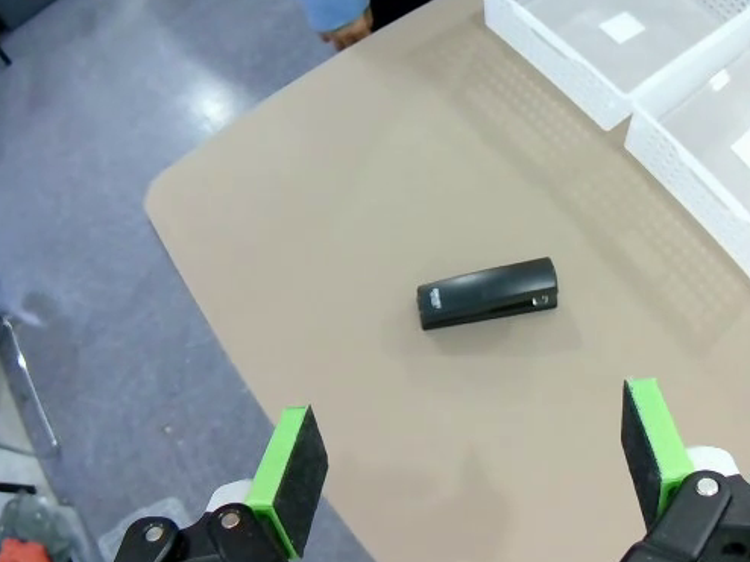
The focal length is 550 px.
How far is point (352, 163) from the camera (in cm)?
53.5
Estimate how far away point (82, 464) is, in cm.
126.1
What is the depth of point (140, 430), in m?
1.31
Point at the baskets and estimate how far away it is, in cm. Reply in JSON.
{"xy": [541, 50], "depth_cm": 53.7}
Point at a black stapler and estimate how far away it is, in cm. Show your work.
Position in the image: (488, 295)
Edge pixels: (417, 309), (556, 281)
Size in pixels = √((556 − 417)² + (309 − 281)²) = 142 px
Real size ≈ 11.3 cm
Depth = focal length × real size ÷ size in pixels = 550 × 11.3 ÷ 142 = 43.8 cm
